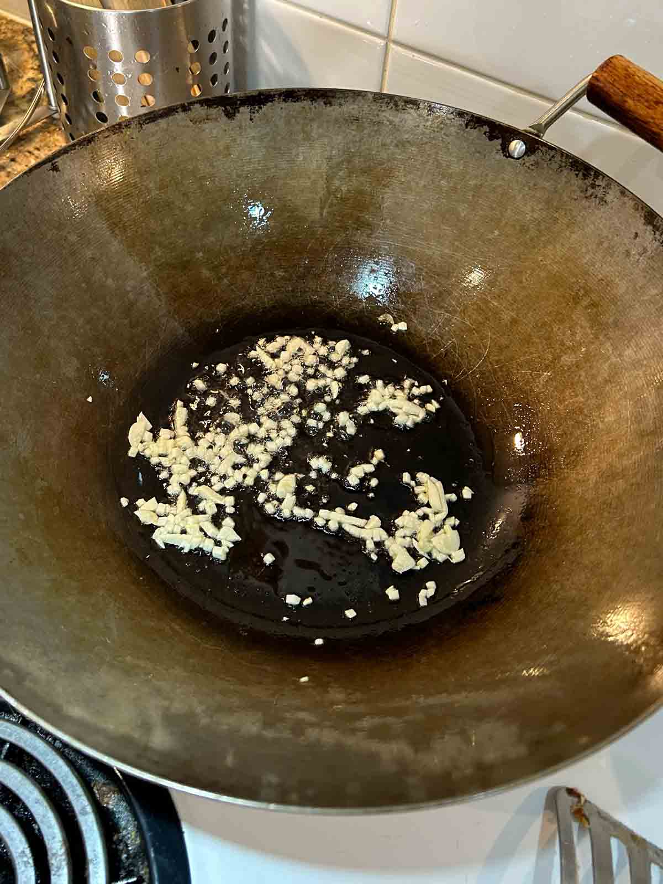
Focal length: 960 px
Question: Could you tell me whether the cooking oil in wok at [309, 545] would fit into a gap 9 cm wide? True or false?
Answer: False

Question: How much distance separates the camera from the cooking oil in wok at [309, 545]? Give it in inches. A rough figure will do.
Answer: I'd estimate 20 in.

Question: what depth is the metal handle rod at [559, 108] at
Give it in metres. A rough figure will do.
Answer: It's 0.50 m away.

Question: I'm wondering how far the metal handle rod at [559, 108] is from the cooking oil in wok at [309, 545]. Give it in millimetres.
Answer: They're about 262 mm apart.

